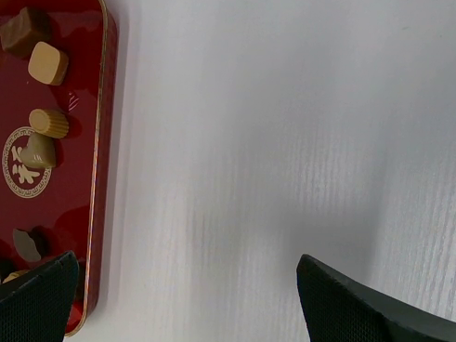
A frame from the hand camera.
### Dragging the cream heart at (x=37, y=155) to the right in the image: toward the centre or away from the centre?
Toward the centre

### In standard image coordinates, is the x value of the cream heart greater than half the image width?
No

